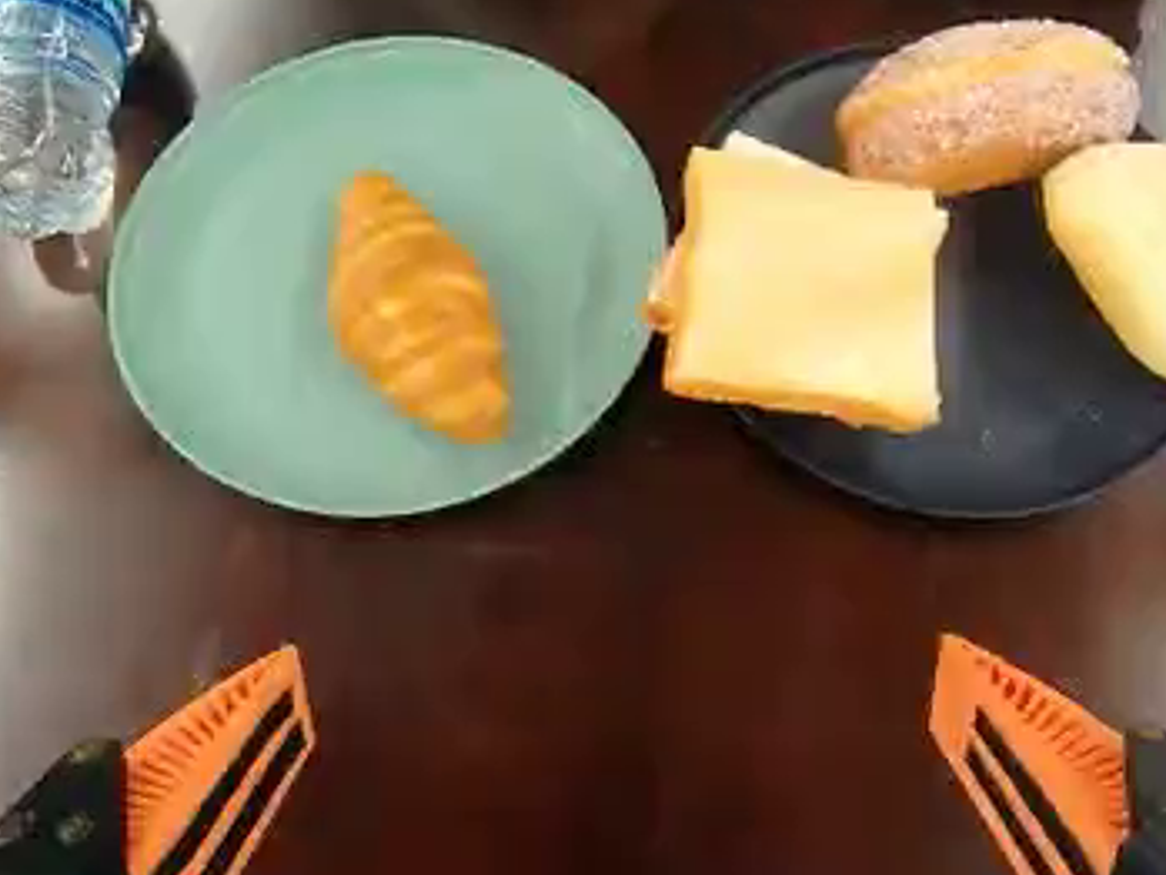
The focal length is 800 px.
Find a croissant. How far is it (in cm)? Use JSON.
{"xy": [419, 308], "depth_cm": 33.0}
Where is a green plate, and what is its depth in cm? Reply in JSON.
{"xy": [218, 348], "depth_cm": 36.8}
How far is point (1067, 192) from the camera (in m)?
0.354
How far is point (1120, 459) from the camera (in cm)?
34.4
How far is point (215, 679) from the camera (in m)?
0.326
